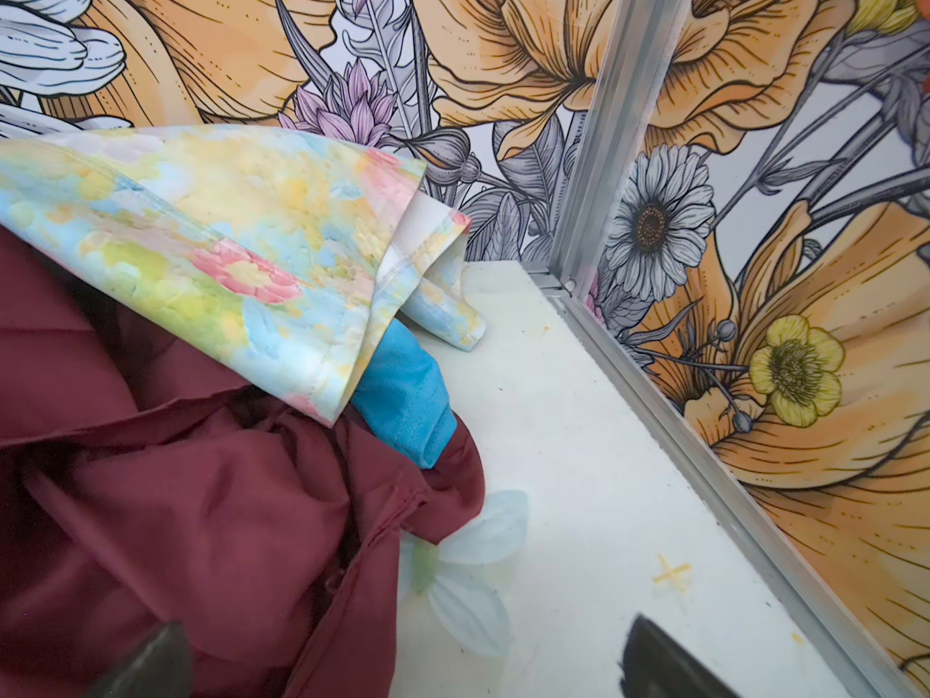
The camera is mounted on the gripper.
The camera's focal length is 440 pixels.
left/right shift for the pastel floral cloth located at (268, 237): Left by 6 centimeters.
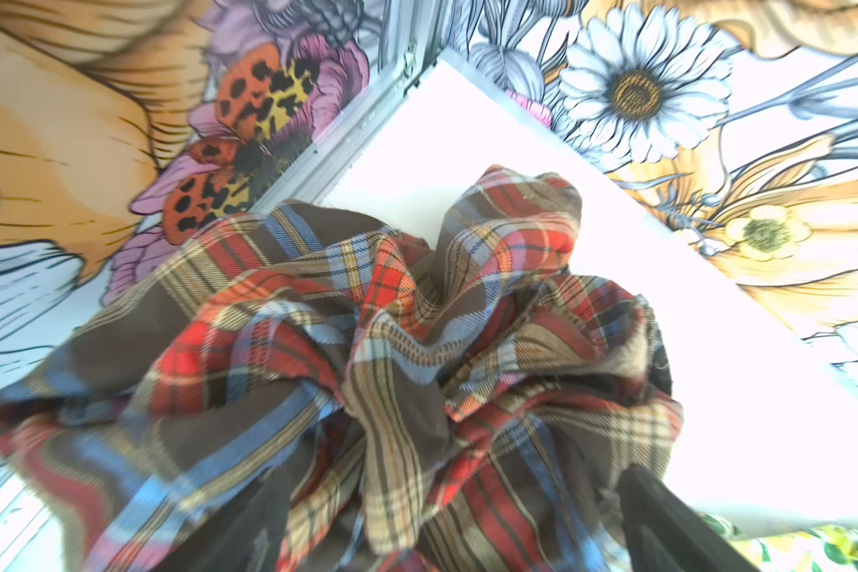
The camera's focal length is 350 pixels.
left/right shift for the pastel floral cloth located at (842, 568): Right by 32 centimeters.
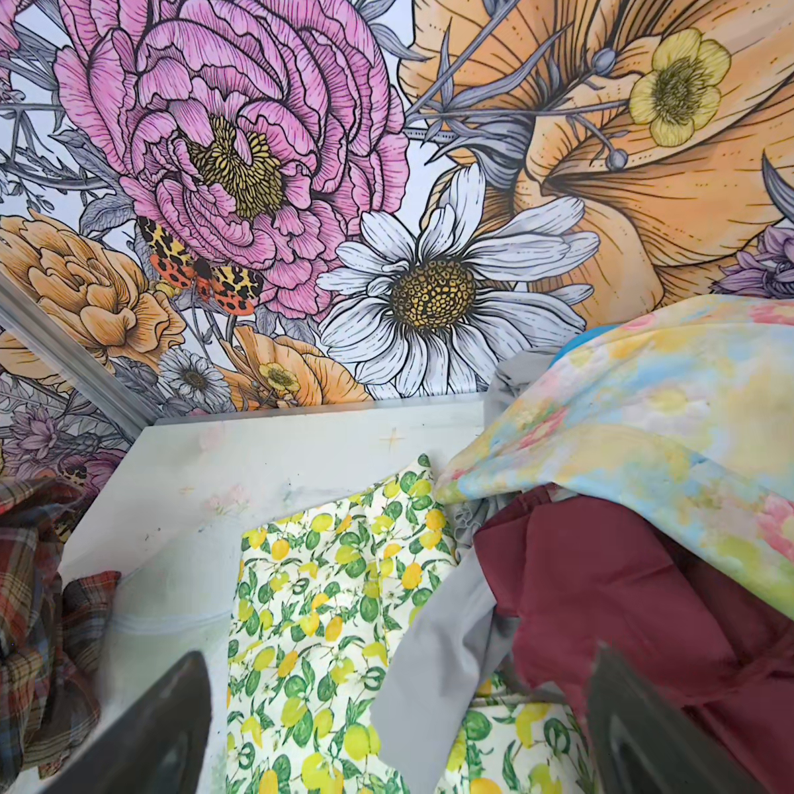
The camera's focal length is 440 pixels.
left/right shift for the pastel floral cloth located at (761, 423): Right by 22 centimeters.
